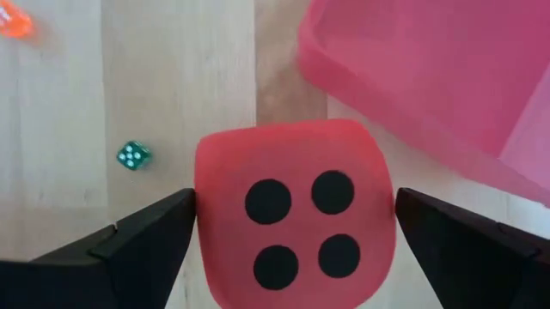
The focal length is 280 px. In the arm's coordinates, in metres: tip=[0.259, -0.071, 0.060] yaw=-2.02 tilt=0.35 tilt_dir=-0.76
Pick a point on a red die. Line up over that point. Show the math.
Red die: at (294, 209)
Spot straight below the gripper: (300, 201)
Offset right in the image ≈ -0.004 m
Offset up in the image ≈ -0.001 m
Image right, in the arm's axes = (cos(yaw), sin(yaw)) = (cos(-2.02), sin(-2.02)) = (-0.434, -0.901)
Image up, in the arm's axes = (-sin(yaw), cos(yaw)) = (0.901, -0.434)
Move = offset right × image right + offset up × image up = -0.004 × (-0.434, -0.901) + (-0.001) × (0.901, -0.434) = (0.001, 0.004) m
Target = tip + move = (0.259, -0.071) + (0.001, 0.004) = (0.260, -0.067) m
Distance to move = √(0.001² + 0.004²) = 0.004 m
Lined up to begin with (within 0.02 m)? 0.004 < 0.02, so yes
